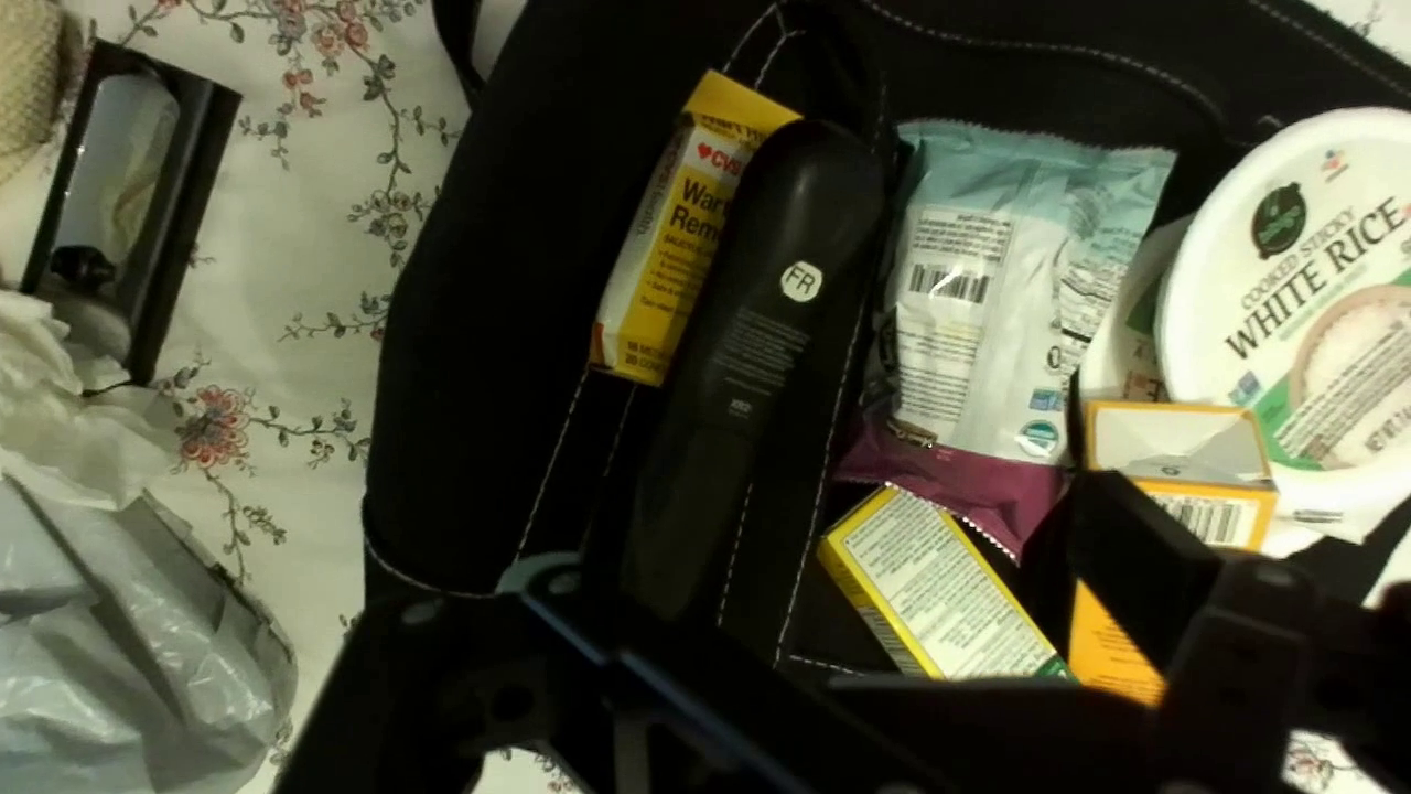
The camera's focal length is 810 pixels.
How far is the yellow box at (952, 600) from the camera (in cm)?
29.8
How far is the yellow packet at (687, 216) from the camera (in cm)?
28.9
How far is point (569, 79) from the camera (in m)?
0.242
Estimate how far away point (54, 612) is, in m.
0.314
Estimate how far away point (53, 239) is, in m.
0.354
